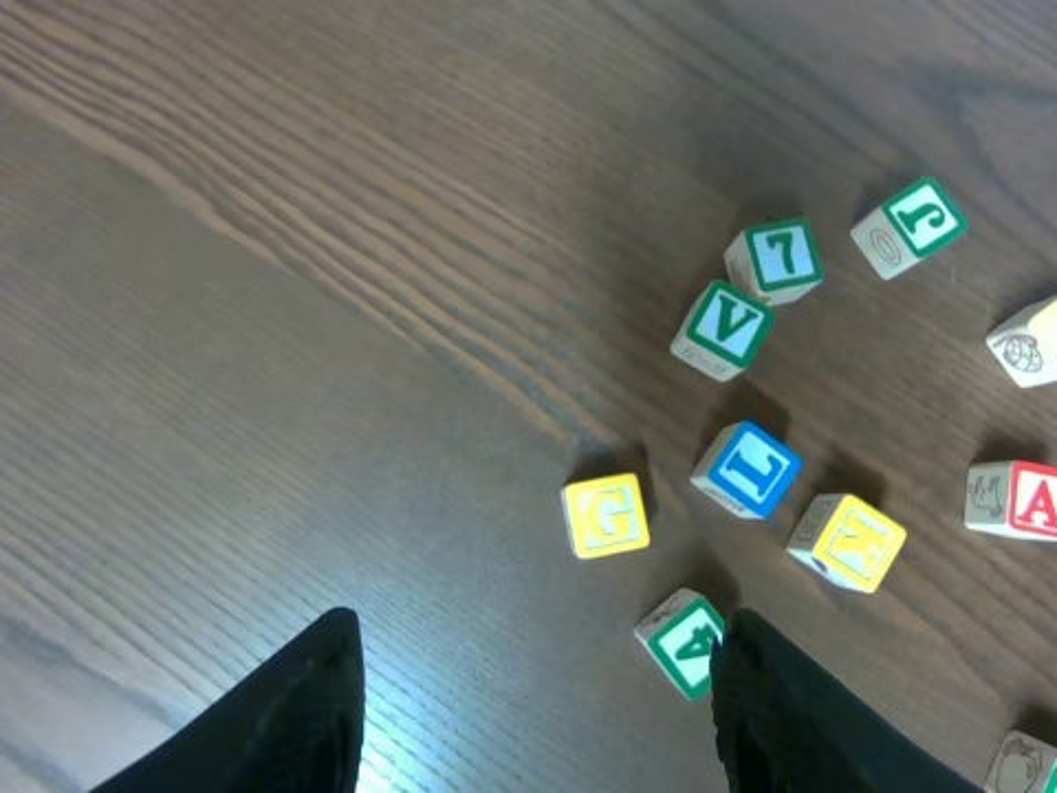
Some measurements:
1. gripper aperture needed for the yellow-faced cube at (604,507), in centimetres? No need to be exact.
Roughly 3cm
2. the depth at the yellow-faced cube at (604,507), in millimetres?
Roughly 291mm
